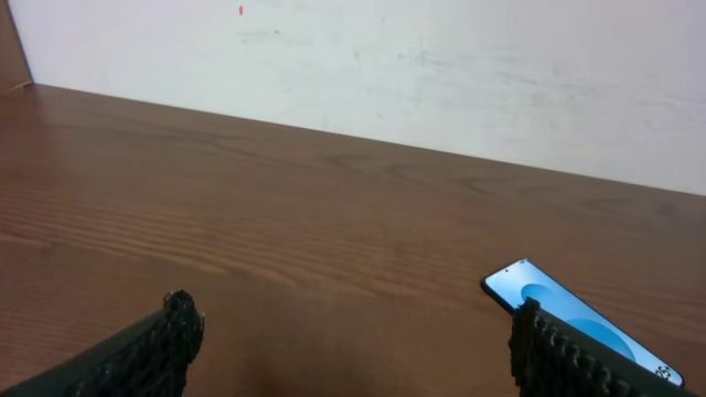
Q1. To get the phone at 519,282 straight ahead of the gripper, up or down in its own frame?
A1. It's down in the gripper's frame.

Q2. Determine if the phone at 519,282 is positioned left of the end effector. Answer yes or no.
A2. no

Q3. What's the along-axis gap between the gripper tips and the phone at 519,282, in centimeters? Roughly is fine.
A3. Still 21 cm.

